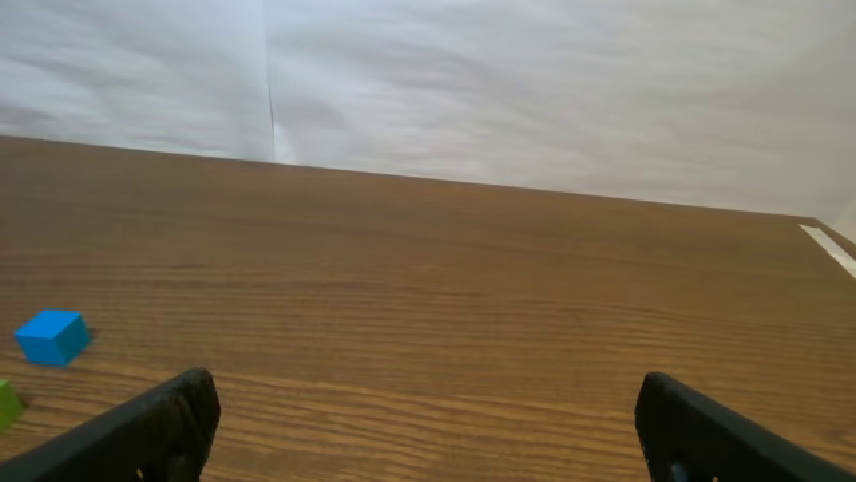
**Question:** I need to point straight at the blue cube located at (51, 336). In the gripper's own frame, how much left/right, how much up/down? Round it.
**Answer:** left: 25 centimeters / down: 12 centimeters

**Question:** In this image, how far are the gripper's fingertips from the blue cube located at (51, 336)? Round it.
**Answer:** 32 centimeters

